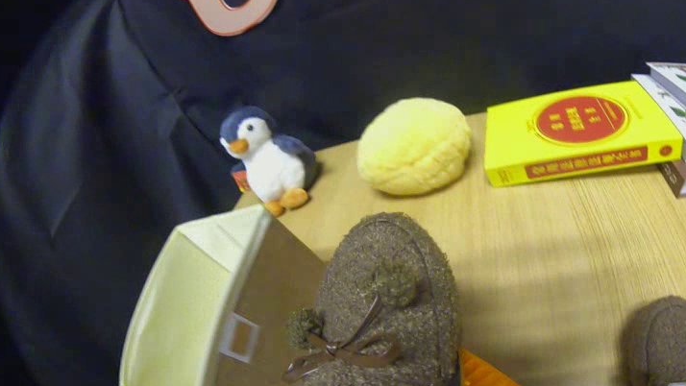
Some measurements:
**So how far away from us is the yellow book seen at (577, 133) in this picture? (Unit: centimetres) Roughly is fine. Number only.**
31

**Estimate depth: the wooden table seen at (568, 249). (Unit: centimetres) Roughly is fine. Number only.**
26

**What's the camera's distance to the brown fuzzy shoe seen at (381, 318)? (Unit: centimetres) Roughly is fine. Number only.**
12

**Say which is more distant from the camera: the penguin plush seen at (269, 158) or the point at (387, 178).**
penguin plush seen at (269, 158)

**Tell me the distance from the viewpoint to the yellow round cushion seen at (413, 145). (Unit: centimetres) Roughly is fine. Number only.**
38

